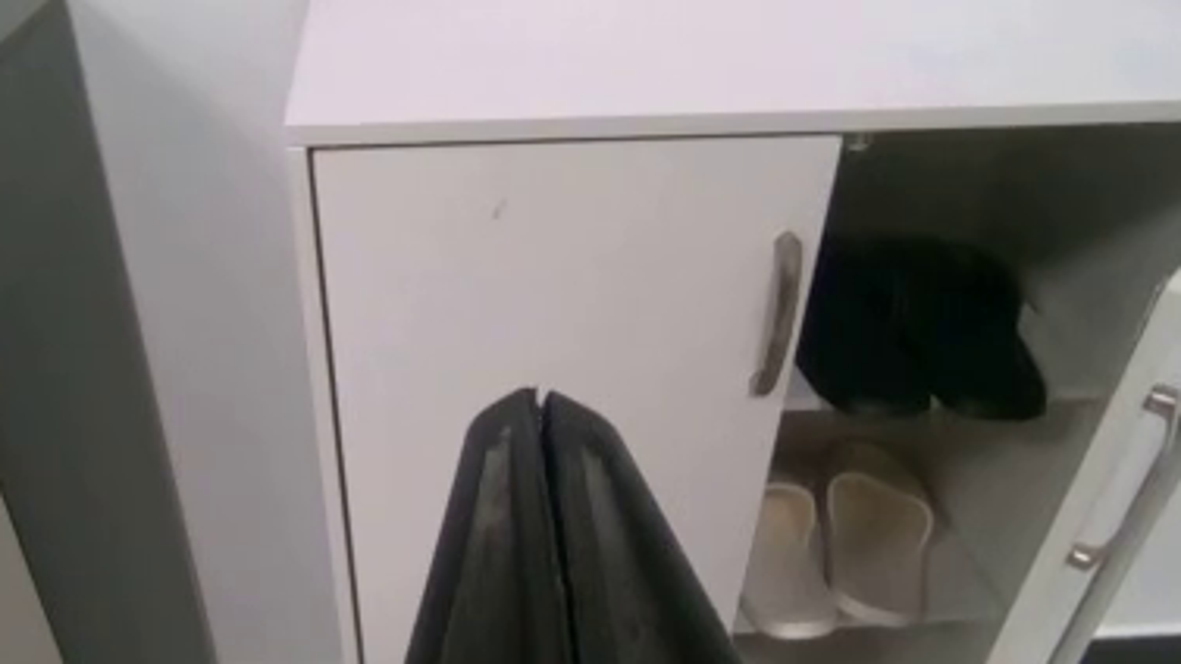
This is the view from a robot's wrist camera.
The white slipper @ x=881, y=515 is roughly 8.3 cm across.
